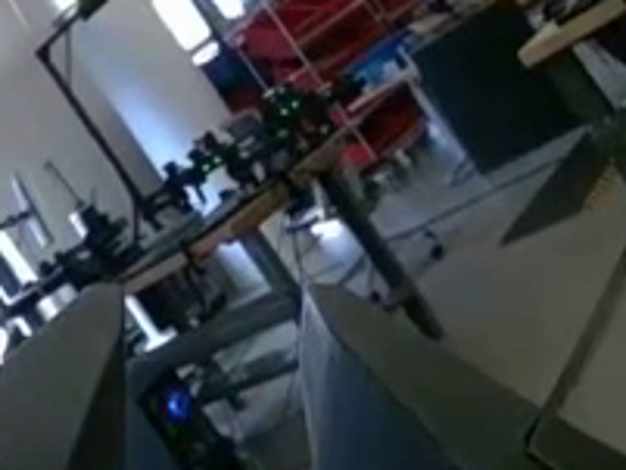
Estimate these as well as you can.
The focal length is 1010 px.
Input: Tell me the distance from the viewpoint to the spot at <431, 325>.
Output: 4.108 metres
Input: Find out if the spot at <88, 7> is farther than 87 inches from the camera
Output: Yes
